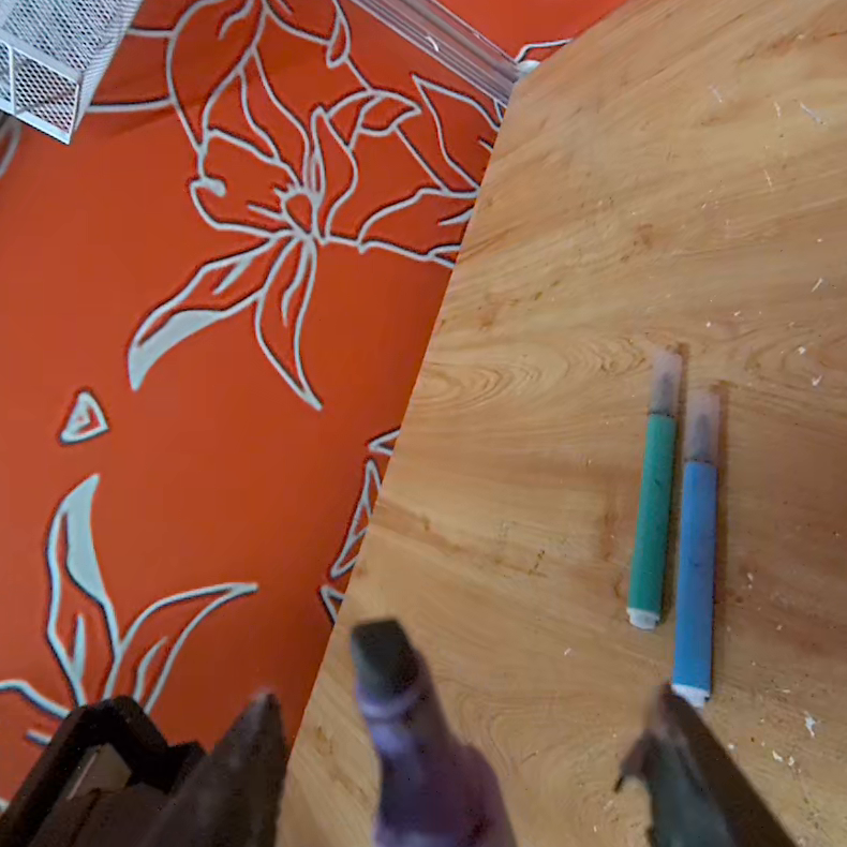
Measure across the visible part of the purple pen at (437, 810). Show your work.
True size ≈ 1.4 cm
Edge pixels: (374, 831), (499, 791)
Apparent size = √((499 - 374)² + (831 - 791)²) = 131 px
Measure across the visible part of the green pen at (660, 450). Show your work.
True size ≈ 13.7 cm
Edge pixels: (641, 628), (672, 350)
Apparent size = √((672 - 641)² + (628 - 350)²) = 280 px
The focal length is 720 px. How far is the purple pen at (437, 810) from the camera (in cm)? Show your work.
Distance from the camera = focal length × true size / apparent size = 720 × 1.4 / 131 = 7.7 cm
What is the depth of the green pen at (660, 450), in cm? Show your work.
Distance from the camera = focal length × true size / apparent size = 720 × 13.7 / 280 = 35.2 cm
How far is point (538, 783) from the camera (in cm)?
36.3
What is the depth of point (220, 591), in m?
0.641
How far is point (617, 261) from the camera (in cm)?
49.1
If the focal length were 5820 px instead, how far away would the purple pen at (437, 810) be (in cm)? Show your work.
Distance from the camera = focal length × true size / apparent size = 5820 × 1.4 / 131 = 62.2 cm
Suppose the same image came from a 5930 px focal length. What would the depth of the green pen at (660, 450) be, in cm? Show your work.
Distance from the camera = focal length × true size / apparent size = 5930 × 13.7 / 280 = 290.1 cm
